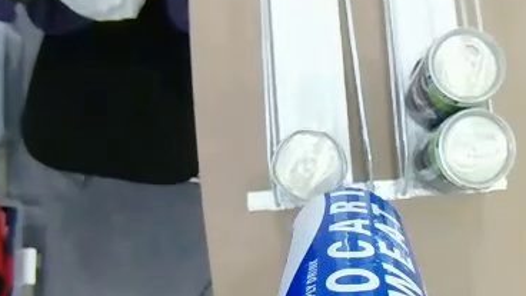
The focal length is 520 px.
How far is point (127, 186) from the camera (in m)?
1.391
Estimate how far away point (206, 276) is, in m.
1.391
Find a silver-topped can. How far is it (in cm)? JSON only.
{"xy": [470, 150], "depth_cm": 34.2}
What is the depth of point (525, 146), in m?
0.486
